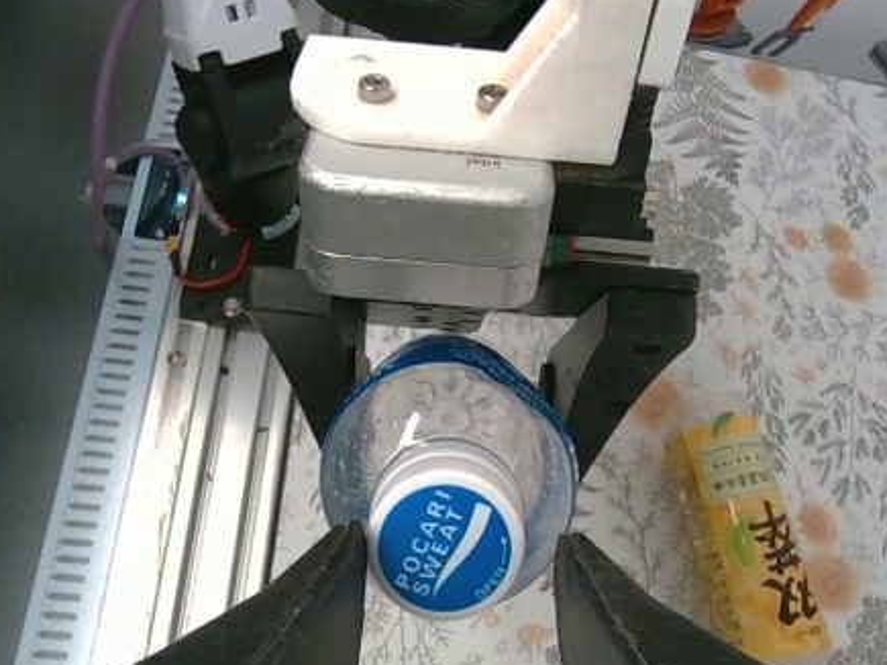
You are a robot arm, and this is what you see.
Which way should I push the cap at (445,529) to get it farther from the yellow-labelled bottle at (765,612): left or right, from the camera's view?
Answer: left
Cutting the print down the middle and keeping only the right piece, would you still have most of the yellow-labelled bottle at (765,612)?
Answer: yes
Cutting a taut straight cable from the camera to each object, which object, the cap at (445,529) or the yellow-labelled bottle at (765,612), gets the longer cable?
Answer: the yellow-labelled bottle
